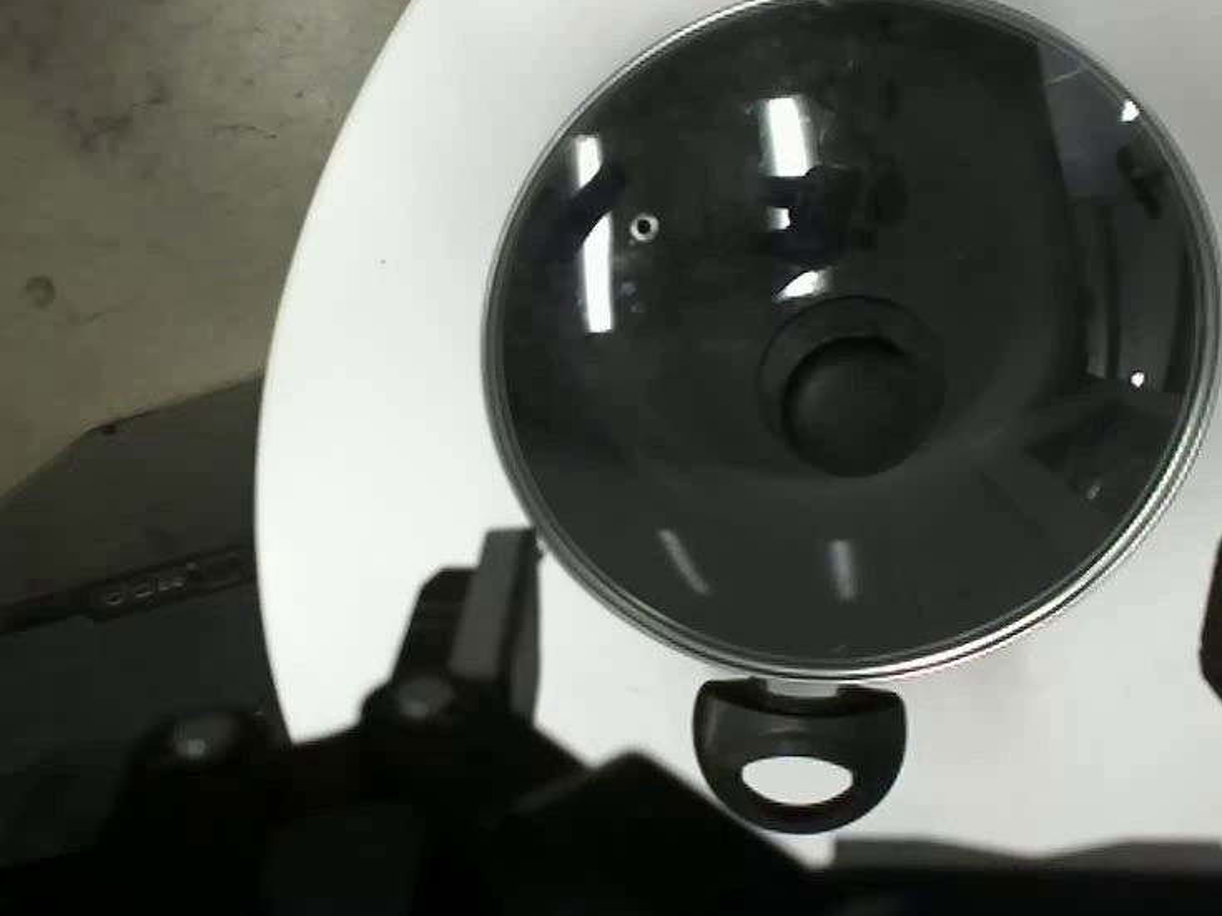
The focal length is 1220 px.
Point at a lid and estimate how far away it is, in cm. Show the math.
Pixel: (689, 466)
Edges: (486, 330), (1219, 330)
Span in the image = 1219 - 486 = 733 px
Actual span ~ 24.6 cm
Depth = focal length * actual span / span in the image = 1220 * 24.6 / 733 = 40.9 cm
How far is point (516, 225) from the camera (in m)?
0.413
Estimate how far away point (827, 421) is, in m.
0.398
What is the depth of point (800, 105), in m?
0.398
